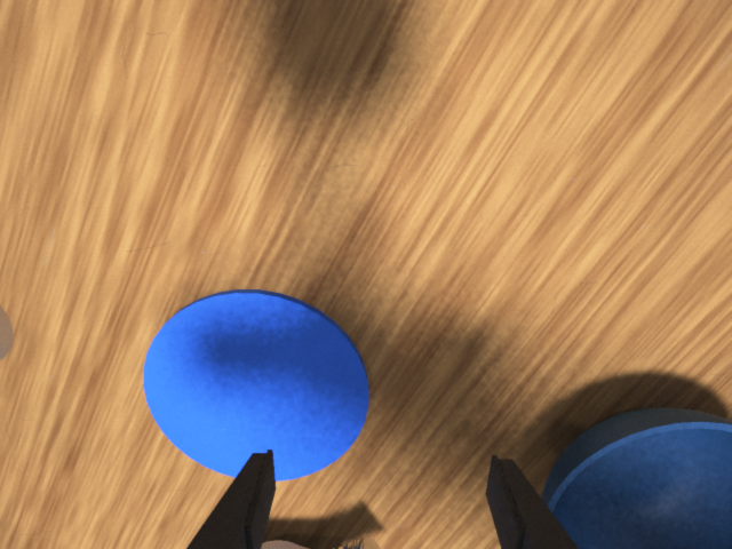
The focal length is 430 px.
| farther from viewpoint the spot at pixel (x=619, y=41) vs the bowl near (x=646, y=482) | bowl near (x=646, y=482) |
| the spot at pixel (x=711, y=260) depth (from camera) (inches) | 6.7 |
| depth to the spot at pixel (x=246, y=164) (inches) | 6.3 |
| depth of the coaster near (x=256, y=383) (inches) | 7.4 |
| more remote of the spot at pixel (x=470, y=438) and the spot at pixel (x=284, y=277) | spot at pixel (x=470, y=438) |
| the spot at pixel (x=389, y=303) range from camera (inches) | 7.0 |
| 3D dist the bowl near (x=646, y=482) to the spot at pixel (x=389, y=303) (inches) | 6.1 |
